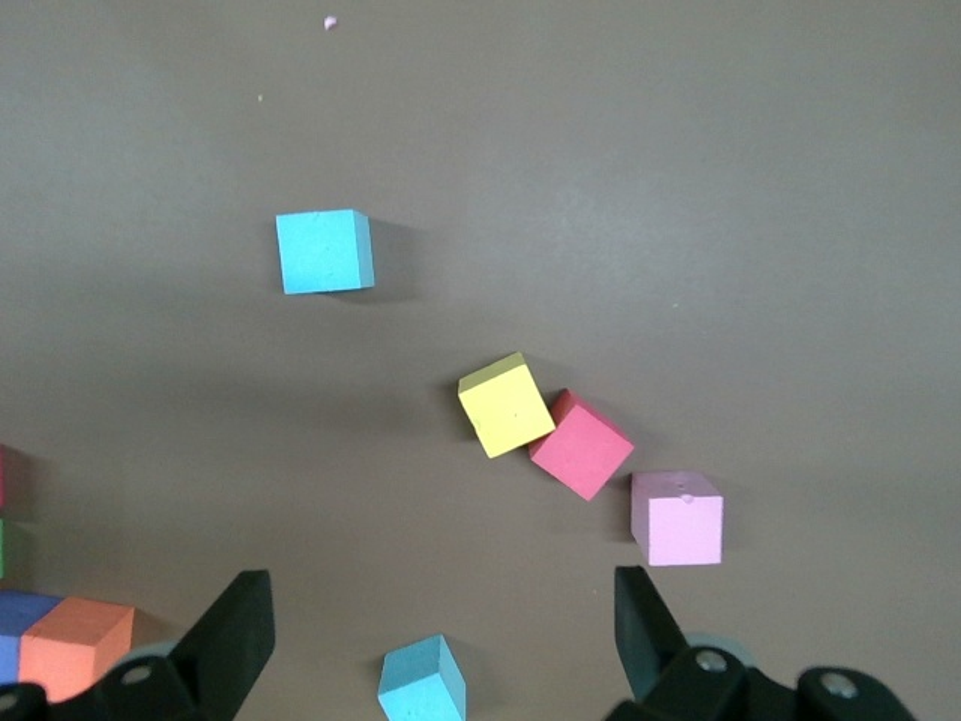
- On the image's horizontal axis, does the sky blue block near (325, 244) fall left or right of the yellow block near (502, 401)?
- left
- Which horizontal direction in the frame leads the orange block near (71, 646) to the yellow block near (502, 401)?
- right
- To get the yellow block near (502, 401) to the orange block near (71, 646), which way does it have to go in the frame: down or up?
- down
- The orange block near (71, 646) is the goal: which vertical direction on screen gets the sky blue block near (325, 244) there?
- down
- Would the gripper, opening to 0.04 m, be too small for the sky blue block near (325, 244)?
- yes
